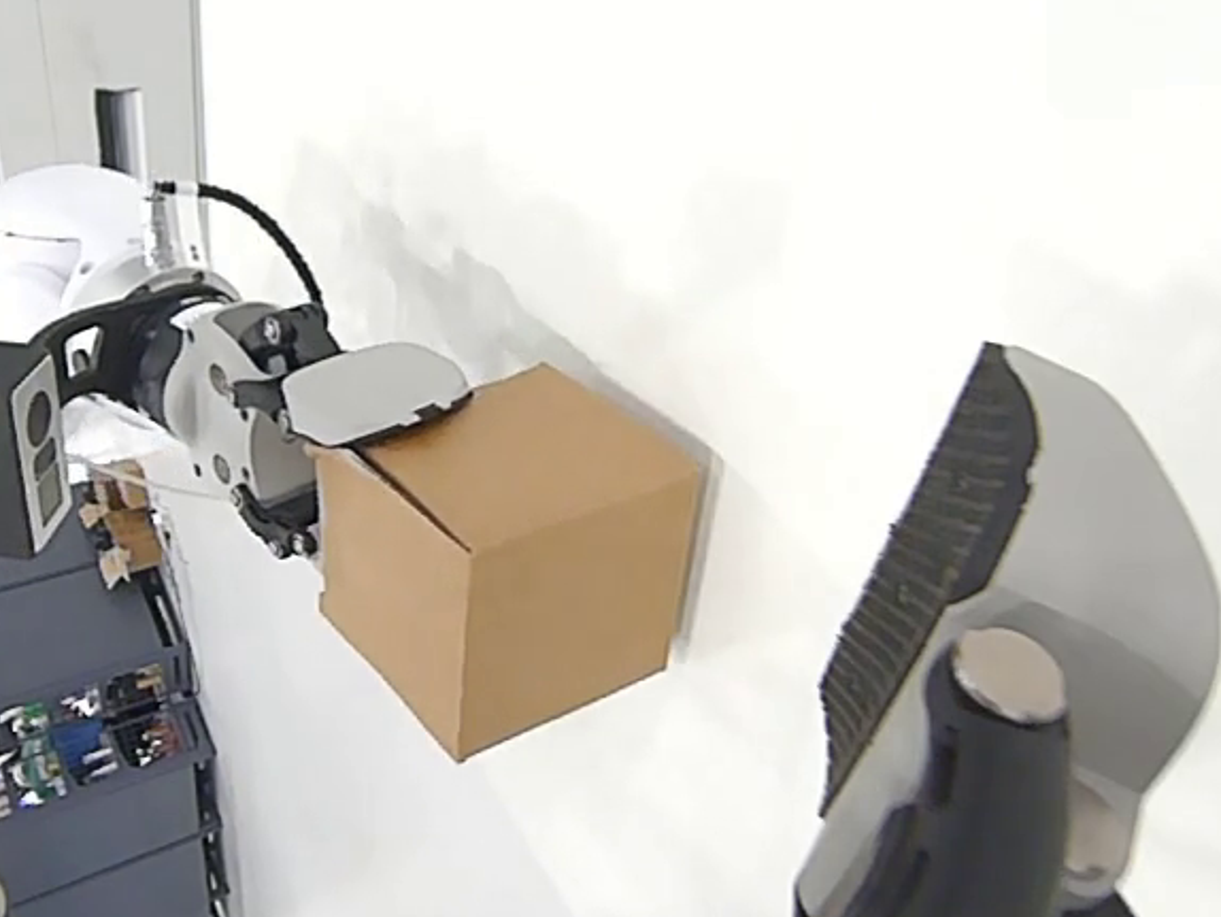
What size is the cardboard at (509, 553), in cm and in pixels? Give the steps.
Real size ≈ 13.1 cm
Opposite edges: (339, 631), (701, 467)
Size in pixels = √((701 − 339)² + (631 − 467)²) = 397 px
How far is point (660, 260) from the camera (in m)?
0.312
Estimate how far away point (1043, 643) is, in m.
0.077
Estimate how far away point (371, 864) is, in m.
3.385
